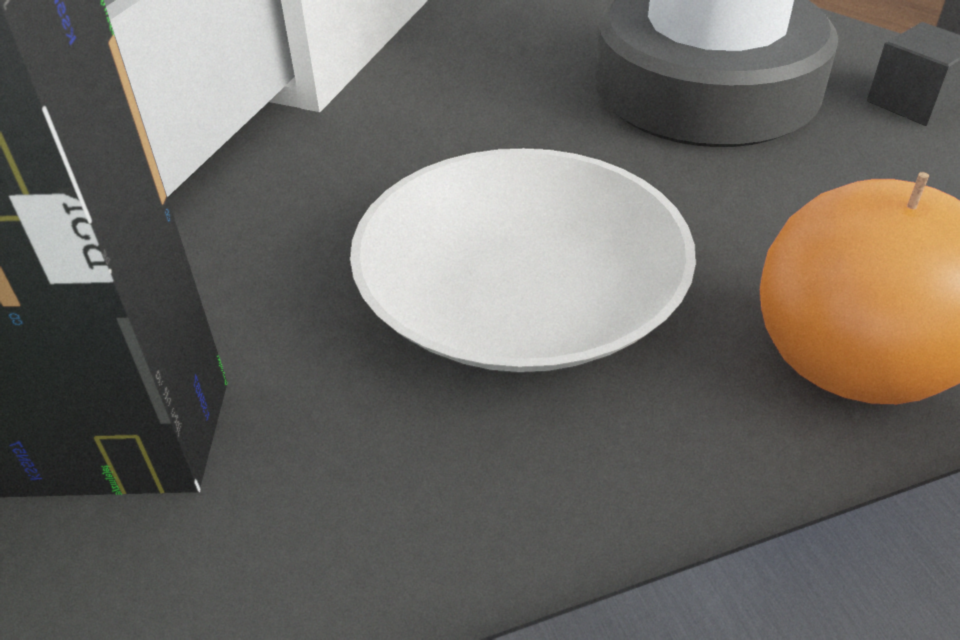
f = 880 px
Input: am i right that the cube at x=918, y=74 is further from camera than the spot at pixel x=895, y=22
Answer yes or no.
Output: no
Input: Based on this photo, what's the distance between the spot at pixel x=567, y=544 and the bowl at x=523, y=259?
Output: 115 millimeters
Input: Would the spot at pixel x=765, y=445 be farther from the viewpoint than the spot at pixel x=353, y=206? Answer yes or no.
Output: no
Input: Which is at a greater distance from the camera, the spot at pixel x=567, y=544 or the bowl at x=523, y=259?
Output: the bowl at x=523, y=259
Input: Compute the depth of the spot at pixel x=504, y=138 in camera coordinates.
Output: 382 millimeters
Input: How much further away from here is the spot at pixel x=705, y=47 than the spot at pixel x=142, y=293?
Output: 150 millimeters
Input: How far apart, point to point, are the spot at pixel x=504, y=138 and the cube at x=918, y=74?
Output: 176 millimeters
